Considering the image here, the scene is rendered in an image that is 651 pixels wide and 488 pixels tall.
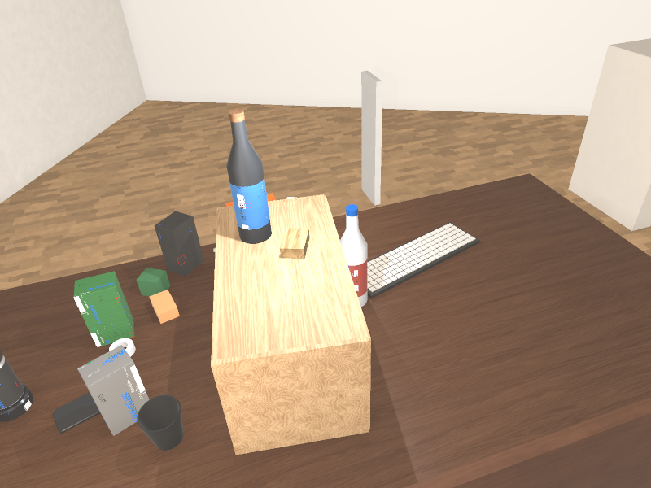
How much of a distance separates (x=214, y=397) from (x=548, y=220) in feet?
3.952

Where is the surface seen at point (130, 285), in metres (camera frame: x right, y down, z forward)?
(-0.581, 0.125, 1.467)

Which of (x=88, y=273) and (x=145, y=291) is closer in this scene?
(x=145, y=291)

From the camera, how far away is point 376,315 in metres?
1.317

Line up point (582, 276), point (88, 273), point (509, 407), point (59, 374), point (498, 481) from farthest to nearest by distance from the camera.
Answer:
point (88, 273) → point (582, 276) → point (59, 374) → point (509, 407) → point (498, 481)

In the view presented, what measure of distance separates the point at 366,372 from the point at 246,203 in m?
0.436

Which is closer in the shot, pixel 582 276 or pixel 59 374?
pixel 59 374

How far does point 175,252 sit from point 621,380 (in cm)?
119.2

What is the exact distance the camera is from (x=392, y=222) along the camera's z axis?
1674mm

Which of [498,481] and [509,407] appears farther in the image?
[509,407]

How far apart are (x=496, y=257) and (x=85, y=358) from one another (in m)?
1.181

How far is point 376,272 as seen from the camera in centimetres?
143.7

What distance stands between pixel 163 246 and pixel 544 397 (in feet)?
3.562

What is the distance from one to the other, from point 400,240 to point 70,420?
1.031 meters

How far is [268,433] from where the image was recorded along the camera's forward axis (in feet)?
3.234

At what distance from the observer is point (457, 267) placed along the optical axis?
4.809 feet

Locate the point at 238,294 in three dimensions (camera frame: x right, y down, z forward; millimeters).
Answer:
(-175, 101, 993)

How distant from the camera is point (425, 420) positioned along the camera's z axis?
1.055 m

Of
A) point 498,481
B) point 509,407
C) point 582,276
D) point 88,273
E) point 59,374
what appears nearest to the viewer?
point 498,481

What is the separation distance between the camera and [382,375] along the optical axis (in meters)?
1.158

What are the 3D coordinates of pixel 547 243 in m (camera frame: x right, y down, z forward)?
(0.693, -0.001, 1.538)

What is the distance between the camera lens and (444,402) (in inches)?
42.92

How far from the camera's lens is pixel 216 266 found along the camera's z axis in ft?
3.509
